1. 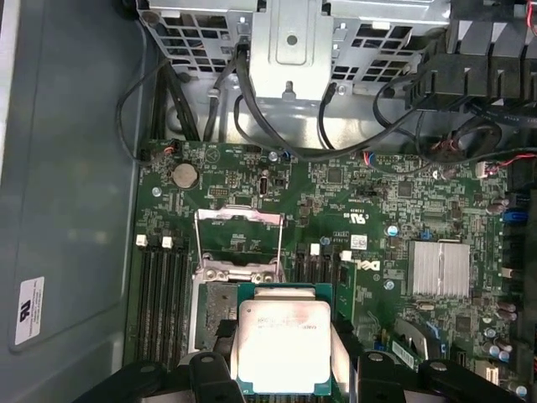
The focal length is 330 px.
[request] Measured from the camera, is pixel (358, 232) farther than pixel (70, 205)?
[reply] yes
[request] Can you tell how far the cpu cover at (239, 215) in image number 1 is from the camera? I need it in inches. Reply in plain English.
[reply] 11.0in or so.
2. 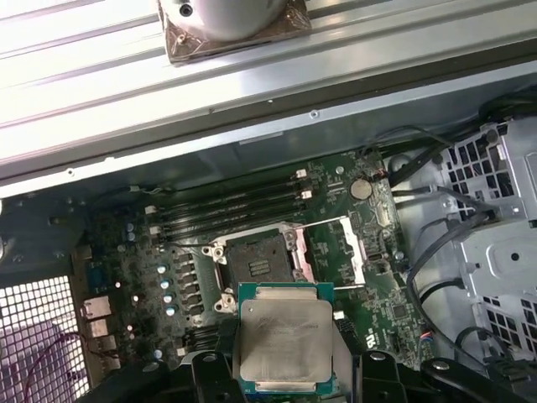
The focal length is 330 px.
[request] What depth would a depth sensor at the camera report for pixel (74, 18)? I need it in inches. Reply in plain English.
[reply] It's 14.6in away.
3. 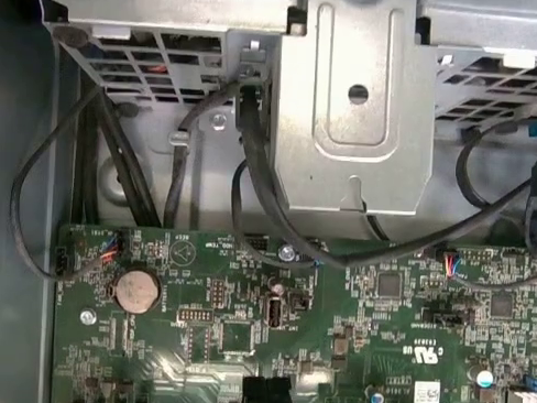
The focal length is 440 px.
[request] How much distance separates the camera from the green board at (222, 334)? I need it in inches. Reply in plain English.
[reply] I'd estimate 8.2in.
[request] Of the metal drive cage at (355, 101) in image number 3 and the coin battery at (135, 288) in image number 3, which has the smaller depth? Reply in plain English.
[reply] I'd say the metal drive cage.
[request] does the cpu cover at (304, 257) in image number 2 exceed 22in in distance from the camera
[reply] no
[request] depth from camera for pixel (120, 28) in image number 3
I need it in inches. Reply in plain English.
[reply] 5.3in.
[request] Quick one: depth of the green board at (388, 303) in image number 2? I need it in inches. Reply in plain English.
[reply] I'd estimate 12.6in.
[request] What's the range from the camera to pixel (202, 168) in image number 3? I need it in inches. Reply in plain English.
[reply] It's roughly 8.9in from the lens.
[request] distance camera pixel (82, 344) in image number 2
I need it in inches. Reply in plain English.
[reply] The depth is 11.2in.
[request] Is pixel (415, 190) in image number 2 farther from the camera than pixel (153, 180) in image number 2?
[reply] yes
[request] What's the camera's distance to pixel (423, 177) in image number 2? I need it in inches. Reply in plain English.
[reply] Approximately 13.6in.
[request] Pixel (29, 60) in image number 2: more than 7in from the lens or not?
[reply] yes
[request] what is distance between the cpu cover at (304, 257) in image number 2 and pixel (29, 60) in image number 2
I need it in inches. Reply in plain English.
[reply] The distance is about 14.5in.
